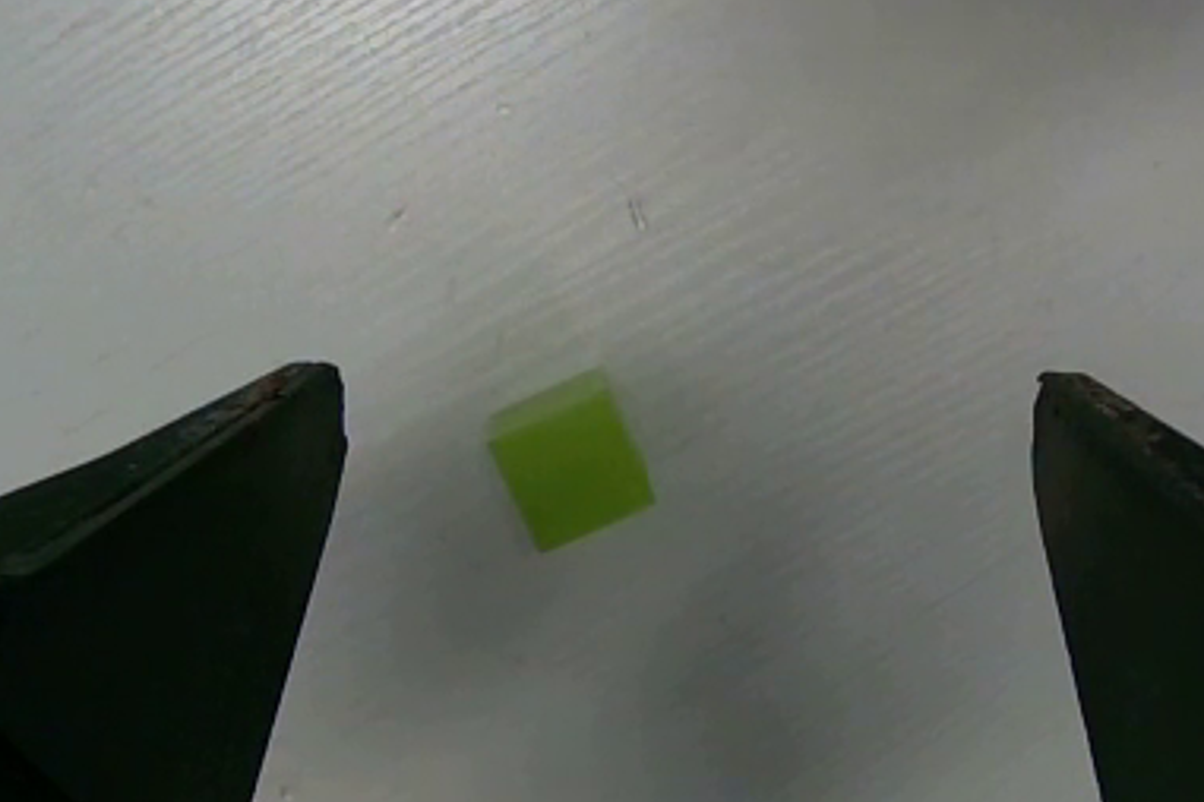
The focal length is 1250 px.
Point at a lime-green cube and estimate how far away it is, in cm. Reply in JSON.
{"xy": [564, 449], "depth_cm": 24.3}
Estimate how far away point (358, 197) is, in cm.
25.0
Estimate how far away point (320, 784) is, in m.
0.260
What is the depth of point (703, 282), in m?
0.262
